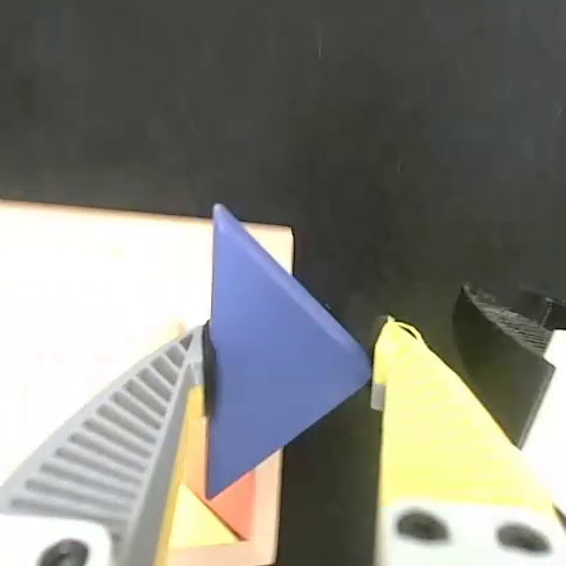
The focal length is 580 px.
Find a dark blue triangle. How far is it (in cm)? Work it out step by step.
Pixel: (288, 363)
Opposite edges: (216, 350), (366, 353)
Size in pixels = √((366 − 216)² + (353 − 350)²) = 150 px
Actual size ≈ 3.2 cm
Distance from the camera = focal length × actual size / size in pixels = 580 × 3.2 / 150 = 12.4 cm
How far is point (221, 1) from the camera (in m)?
0.213
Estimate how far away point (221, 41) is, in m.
0.212
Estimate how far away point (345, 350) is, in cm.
11.8
